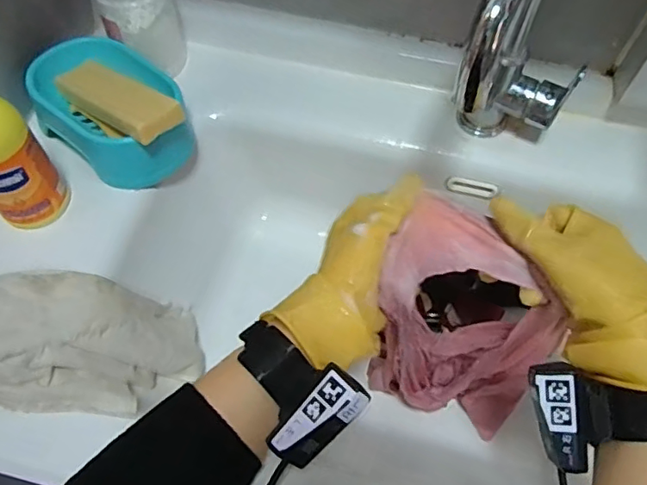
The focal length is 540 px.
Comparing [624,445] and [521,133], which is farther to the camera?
[521,133]

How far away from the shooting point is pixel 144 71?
0.525m

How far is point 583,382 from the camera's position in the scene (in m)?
0.344

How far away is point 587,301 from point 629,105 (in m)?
0.279

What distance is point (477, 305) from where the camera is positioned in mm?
581

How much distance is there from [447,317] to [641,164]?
0.792 feet

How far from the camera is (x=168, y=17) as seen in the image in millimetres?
564

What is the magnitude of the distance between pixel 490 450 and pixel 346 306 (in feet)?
0.870

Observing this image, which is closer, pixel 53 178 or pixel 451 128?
pixel 53 178

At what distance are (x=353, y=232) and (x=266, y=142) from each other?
0.259 metres

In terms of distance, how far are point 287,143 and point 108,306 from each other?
0.272 m

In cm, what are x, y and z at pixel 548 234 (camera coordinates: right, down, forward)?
(15.7, -0.4, 37.4)

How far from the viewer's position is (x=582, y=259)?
0.359 metres

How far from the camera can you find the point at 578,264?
1.177ft

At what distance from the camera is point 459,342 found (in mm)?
476

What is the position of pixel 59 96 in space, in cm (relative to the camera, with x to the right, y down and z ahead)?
(-25.1, -13.8, 52.0)

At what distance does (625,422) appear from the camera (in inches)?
13.09

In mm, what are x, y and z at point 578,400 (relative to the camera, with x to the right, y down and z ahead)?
(167, 104, 343)

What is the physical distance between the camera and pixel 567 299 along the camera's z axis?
0.359 m

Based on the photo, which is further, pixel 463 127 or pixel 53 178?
pixel 463 127

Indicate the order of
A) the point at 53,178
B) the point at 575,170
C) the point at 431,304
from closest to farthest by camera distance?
the point at 53,178 → the point at 575,170 → the point at 431,304

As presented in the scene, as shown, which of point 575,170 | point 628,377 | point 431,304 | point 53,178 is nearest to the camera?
point 628,377

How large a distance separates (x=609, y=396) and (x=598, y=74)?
0.366 m
